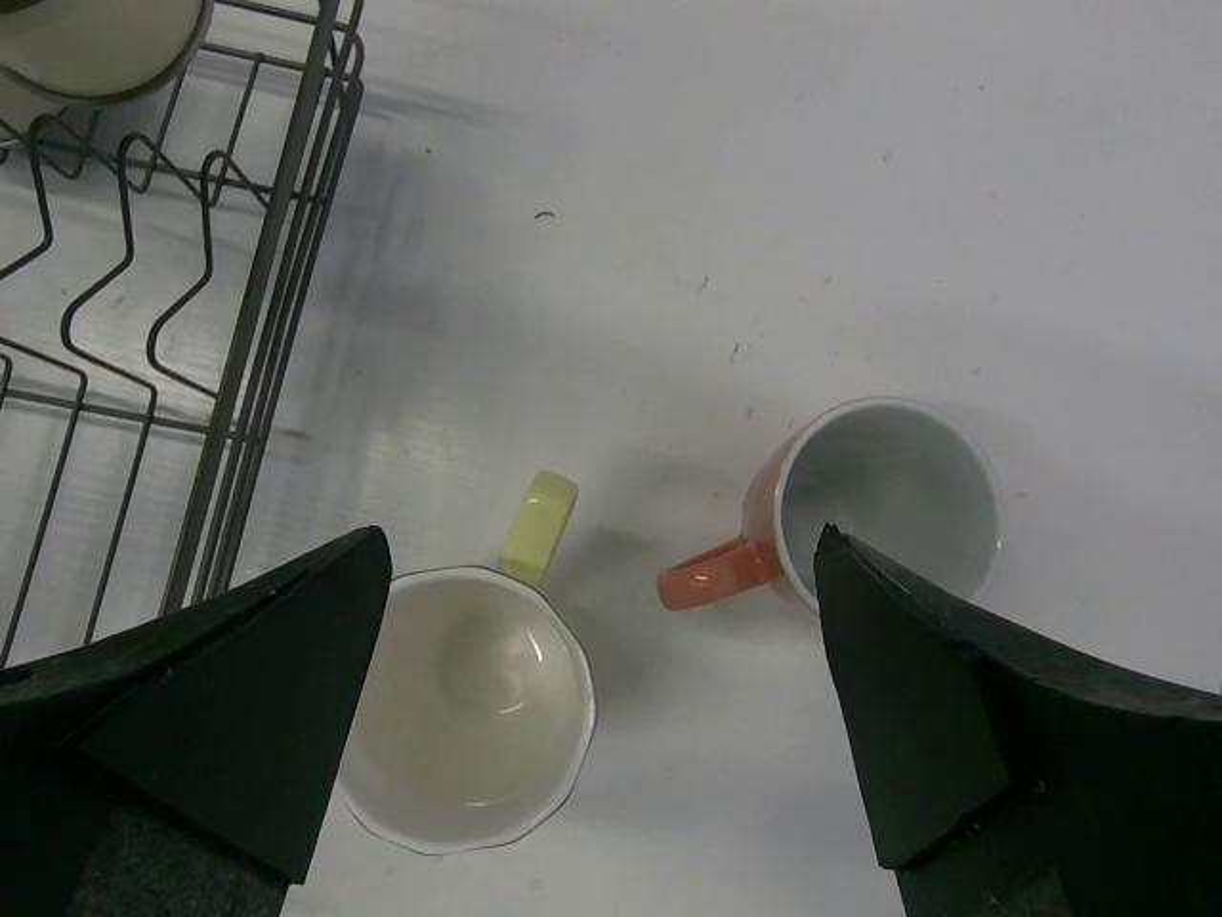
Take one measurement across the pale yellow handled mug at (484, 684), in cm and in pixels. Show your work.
Actual size: about 11.8 cm
Opposite edges: (437, 853), (544, 472)
Size in pixels = sqrt((544 - 437)^2 + (853 - 472)^2) = 396 px
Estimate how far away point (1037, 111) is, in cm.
39.2
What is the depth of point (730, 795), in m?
0.331
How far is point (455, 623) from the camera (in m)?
0.318
